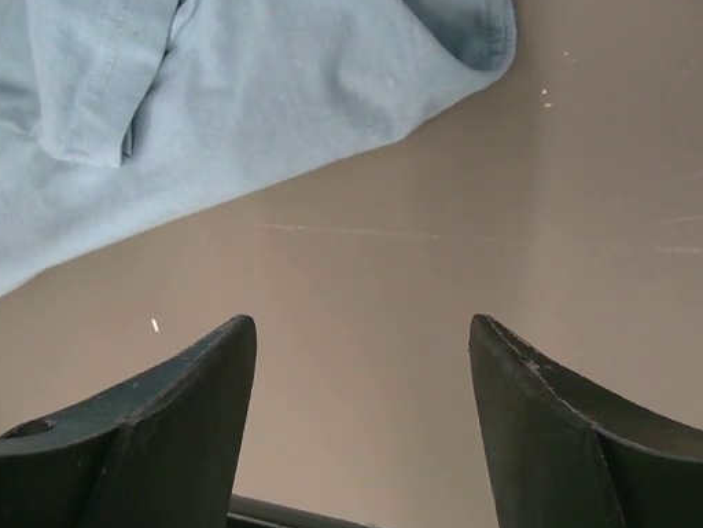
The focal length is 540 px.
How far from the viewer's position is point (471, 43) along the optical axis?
7.69 inches

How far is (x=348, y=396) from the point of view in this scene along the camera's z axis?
0.944 ft

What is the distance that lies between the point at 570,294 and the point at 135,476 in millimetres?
194

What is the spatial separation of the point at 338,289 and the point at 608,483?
8.08 inches

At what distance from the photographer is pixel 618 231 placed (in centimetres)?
20.8

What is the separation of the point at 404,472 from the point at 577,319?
5.15 inches

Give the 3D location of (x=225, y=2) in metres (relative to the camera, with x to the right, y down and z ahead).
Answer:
(-0.052, -0.109, 0.222)

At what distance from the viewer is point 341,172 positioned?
24.1 cm

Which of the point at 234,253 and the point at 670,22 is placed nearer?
the point at 670,22

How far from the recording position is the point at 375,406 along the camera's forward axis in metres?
0.284

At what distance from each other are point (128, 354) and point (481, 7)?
0.912ft

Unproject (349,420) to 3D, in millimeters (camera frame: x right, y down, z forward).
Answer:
(-1, 84, 294)

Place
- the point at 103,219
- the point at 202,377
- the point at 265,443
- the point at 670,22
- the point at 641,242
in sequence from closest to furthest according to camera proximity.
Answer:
the point at 202,377, the point at 670,22, the point at 641,242, the point at 103,219, the point at 265,443

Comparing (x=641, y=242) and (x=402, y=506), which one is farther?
(x=402, y=506)

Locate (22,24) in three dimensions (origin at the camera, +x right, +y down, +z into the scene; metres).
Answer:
(-0.160, -0.117, 0.264)

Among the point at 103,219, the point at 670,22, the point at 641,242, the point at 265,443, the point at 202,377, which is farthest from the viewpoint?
the point at 265,443

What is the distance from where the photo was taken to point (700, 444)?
6.4 centimetres

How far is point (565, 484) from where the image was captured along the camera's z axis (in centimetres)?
7.8

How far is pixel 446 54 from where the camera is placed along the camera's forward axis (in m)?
0.186

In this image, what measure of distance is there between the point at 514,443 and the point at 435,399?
0.555ft

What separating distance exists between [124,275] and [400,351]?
0.165 metres

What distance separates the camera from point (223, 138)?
0.767 feet
